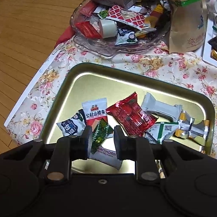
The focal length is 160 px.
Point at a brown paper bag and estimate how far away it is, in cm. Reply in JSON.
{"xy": [185, 6], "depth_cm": 25.0}
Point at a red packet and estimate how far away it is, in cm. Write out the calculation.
Pixel: (131, 114)
Edges: (119, 101), (147, 129)
Apparent size = sqrt((147 - 119)^2 + (129 - 101)^2) = 40 px
Real size: about 6.9 cm
Distance from the camera = focal length * real size / apparent size = 160 * 6.9 / 40 = 27.6 cm
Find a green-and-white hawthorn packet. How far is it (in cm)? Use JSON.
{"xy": [108, 157], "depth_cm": 25.0}
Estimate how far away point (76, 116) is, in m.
0.27
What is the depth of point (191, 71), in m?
0.31
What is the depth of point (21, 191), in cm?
4.6
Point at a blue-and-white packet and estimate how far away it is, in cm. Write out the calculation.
Pixel: (71, 124)
Edges: (62, 133), (85, 119)
Apparent size = sqrt((85 - 62)^2 + (133 - 119)^2) = 27 px
Real size: about 4.8 cm
Distance from the camera = focal length * real size / apparent size = 160 * 4.8 / 27 = 28.4 cm
